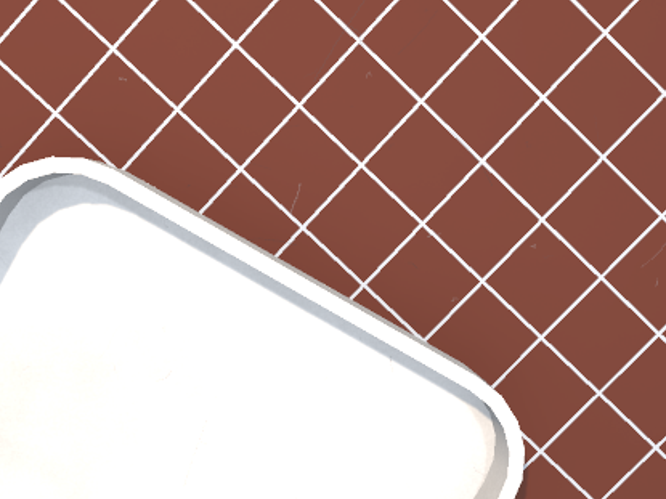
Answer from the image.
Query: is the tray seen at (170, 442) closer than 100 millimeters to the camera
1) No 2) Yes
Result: 1
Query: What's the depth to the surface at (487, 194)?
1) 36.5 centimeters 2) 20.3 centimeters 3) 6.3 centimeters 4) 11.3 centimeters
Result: 2
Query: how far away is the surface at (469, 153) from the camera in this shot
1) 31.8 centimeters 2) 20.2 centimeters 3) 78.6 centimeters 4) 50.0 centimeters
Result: 2
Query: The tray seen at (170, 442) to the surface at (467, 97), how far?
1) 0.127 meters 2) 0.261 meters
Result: 1
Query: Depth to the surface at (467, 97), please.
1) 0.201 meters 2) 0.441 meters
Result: 1
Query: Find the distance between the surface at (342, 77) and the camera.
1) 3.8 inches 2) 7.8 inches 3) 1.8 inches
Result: 2
